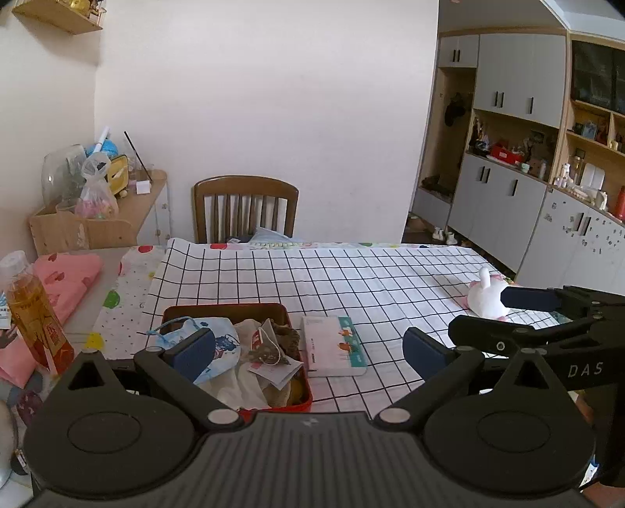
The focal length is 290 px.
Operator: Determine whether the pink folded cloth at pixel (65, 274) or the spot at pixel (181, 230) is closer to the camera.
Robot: the pink folded cloth at pixel (65, 274)
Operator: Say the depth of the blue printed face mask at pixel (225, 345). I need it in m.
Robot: 0.33m
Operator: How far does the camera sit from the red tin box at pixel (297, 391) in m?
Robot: 0.31m
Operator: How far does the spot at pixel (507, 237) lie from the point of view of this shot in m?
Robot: 2.04m
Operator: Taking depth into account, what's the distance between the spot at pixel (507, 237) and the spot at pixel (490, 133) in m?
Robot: 1.10m
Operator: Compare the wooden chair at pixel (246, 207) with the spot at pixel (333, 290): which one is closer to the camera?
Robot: the spot at pixel (333, 290)
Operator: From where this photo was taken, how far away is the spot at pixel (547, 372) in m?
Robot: 0.06m
